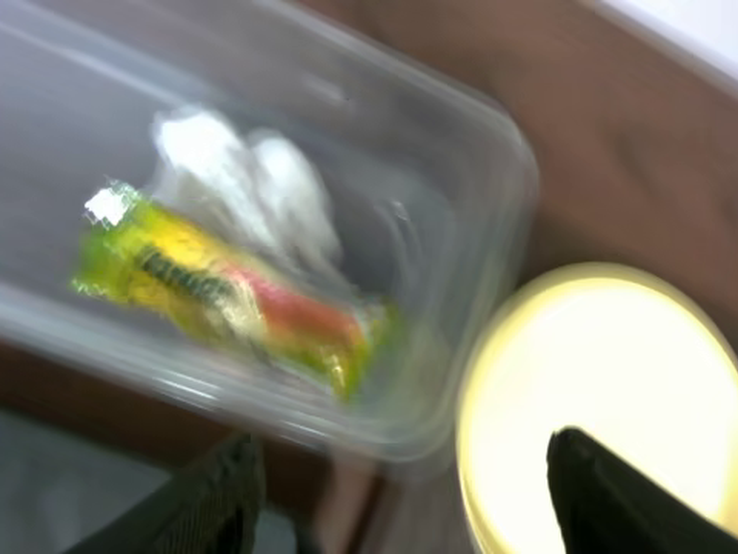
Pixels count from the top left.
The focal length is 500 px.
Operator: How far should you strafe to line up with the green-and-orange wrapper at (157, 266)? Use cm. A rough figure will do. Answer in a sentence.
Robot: Measured left/right from the fingertips, the green-and-orange wrapper at (157, 266) sits 10 cm left.
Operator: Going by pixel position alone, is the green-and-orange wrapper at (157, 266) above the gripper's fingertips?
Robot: Yes.
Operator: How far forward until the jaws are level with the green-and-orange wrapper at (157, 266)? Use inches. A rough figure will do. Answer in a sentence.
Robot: In the pointing direction, the distance still to close between the jaws and the green-and-orange wrapper at (157, 266) is 4 in.
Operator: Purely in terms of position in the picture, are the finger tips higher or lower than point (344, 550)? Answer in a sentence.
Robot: The finger tips are higher in the picture.
